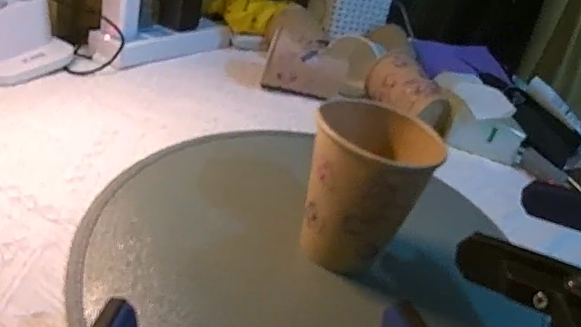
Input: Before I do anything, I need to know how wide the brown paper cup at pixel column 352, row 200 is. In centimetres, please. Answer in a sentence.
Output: To fit around the brown paper cup at pixel column 352, row 200, the fingers should spread 5.8 cm.
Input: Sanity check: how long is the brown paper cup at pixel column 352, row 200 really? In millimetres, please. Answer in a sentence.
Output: The estimate for the length of the brown paper cup at pixel column 352, row 200 is 98 mm.
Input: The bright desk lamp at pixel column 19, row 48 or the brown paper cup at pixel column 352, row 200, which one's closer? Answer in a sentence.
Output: Of the bright desk lamp at pixel column 19, row 48 and the brown paper cup at pixel column 352, row 200, the one nearer the lens is the brown paper cup.
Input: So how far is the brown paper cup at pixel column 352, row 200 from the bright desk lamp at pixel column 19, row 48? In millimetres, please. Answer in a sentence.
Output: Between the brown paper cup at pixel column 352, row 200 and the bright desk lamp at pixel column 19, row 48, the distance is 391 mm.
